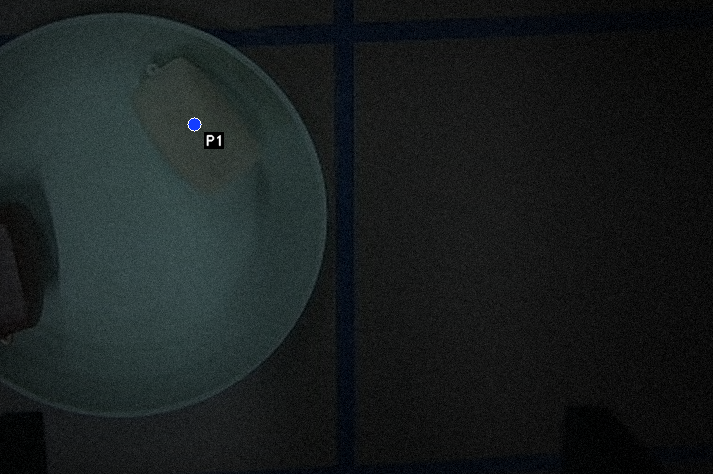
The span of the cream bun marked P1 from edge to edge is 4.1cm.
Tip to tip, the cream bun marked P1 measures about 6.9cm.
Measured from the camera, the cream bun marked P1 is 39.0cm away.
